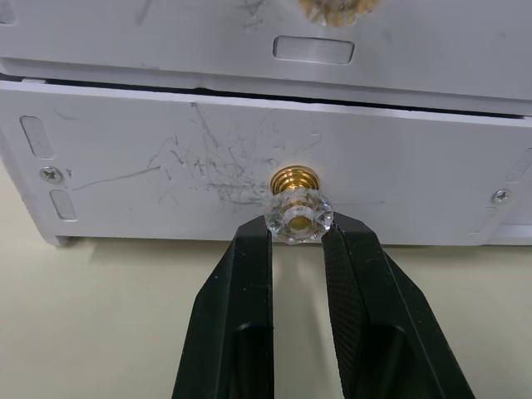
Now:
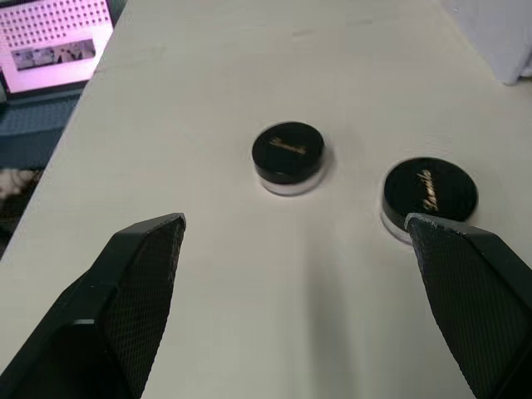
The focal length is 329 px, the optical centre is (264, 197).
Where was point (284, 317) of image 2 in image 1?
out of view
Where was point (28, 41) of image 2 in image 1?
out of view
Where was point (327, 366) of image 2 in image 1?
out of view
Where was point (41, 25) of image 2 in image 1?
out of view
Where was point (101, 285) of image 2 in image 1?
on the gripper
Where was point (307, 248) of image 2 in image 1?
out of view
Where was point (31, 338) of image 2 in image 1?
on the gripper
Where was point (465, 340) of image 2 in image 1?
on the gripper
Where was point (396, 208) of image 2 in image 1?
out of view
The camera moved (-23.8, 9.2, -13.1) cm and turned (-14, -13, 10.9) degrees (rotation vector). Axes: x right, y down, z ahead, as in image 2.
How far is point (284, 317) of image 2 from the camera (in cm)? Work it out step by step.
Match in image 1: out of view, so can't triangulate
Depth: about 19.1 cm
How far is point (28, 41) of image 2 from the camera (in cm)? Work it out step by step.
Match in image 1: out of view, so can't triangulate
Depth: about 87.9 cm
